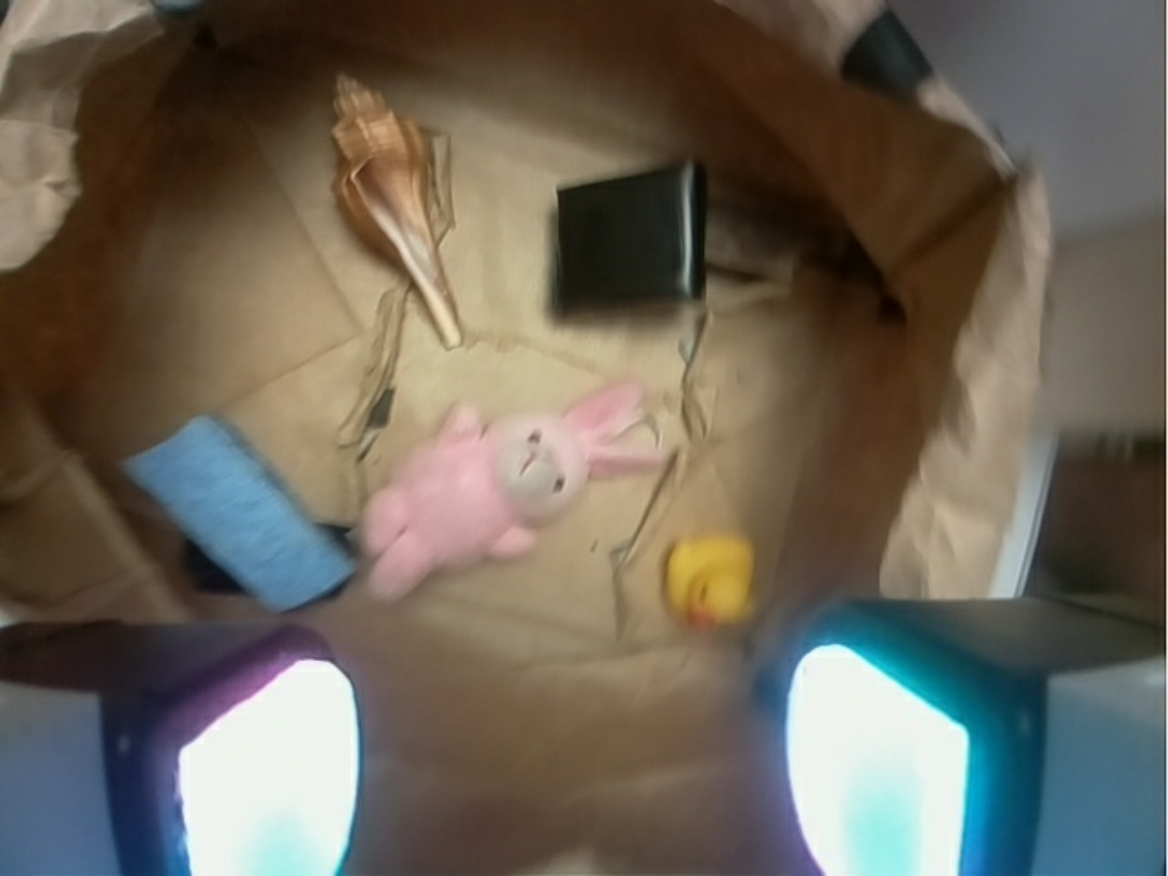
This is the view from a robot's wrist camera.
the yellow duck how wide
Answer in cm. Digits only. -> 3.0
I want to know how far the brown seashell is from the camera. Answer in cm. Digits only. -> 18.4
